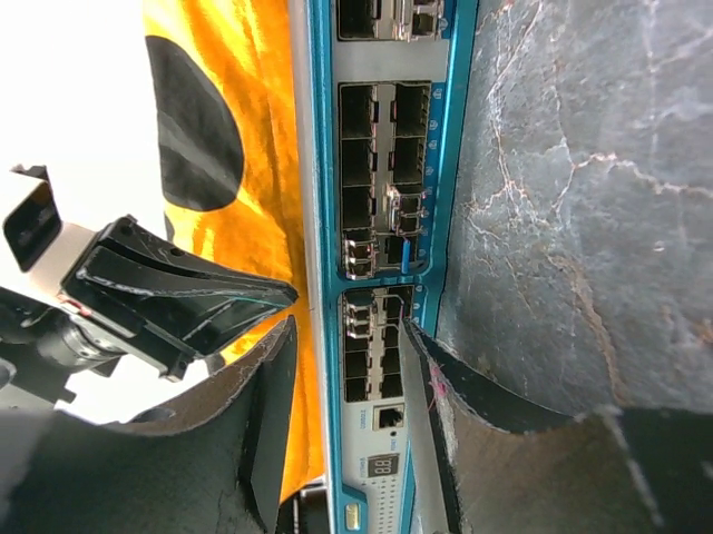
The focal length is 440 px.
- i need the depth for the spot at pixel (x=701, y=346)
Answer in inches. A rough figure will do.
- Approximately 2 inches
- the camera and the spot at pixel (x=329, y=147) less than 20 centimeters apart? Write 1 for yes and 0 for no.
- 1
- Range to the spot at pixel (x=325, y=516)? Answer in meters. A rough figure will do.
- Approximately 0.55 meters
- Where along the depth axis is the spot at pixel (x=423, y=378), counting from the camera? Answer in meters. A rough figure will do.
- Approximately 0.10 meters
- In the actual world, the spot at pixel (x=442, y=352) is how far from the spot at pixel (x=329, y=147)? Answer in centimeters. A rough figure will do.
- Approximately 6 centimeters
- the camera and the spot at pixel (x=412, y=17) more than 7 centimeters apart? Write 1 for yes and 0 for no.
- 1
